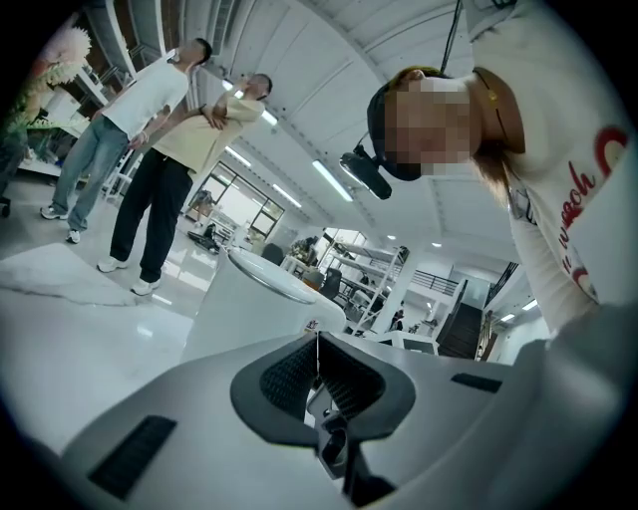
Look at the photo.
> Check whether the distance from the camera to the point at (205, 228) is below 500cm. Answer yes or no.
Yes.
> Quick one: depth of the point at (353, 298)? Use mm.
3065mm from the camera.
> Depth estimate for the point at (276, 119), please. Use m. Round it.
Somewhere near 1.99m.
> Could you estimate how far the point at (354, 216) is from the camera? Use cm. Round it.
Approximately 475cm.
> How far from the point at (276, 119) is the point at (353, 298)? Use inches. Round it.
Somewhere around 146in.
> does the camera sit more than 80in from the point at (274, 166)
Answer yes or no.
Yes.
